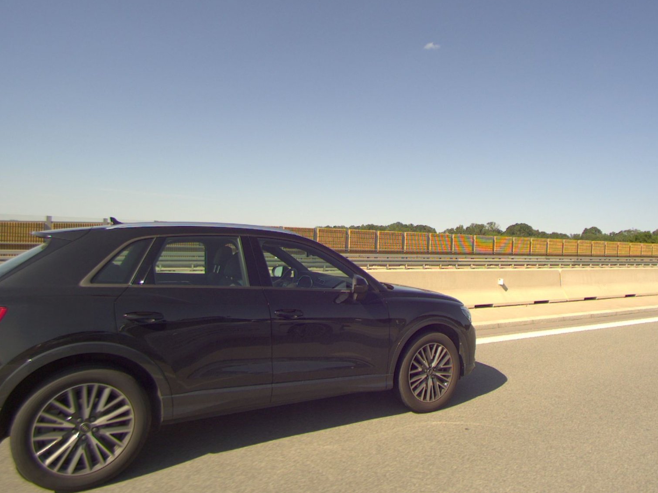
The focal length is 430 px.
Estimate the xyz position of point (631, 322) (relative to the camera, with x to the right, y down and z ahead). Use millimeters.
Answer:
(6143, 1482, 8317)

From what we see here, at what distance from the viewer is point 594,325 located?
7966 mm

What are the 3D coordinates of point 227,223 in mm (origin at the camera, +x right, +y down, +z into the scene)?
(-4974, -1094, 21654)

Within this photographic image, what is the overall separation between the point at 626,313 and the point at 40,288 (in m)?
11.1

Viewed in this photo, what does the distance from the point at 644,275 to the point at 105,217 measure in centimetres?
2082

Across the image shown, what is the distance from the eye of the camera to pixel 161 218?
2042 cm

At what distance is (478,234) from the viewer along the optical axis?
29465mm

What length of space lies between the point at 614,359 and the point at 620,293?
25.8ft

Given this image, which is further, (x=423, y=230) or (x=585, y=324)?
(x=423, y=230)

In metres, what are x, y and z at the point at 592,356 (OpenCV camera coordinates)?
(3.68, 1.47, 5.76)

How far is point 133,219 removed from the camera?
19755mm

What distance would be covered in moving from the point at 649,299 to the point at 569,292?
254cm

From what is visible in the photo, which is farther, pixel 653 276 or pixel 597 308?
pixel 653 276

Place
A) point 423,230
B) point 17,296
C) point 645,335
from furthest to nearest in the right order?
point 423,230 → point 645,335 → point 17,296

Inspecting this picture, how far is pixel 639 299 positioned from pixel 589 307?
8.88 ft

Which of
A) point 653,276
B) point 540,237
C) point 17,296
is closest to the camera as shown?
point 17,296

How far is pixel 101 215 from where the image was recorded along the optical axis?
19.3 metres

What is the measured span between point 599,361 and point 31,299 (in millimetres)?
6267

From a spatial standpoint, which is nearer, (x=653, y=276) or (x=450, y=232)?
(x=653, y=276)

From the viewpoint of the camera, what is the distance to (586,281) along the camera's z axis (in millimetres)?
11474

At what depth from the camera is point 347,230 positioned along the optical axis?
24.8 metres

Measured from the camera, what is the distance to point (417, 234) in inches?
1067

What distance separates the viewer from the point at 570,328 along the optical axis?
7.61 metres
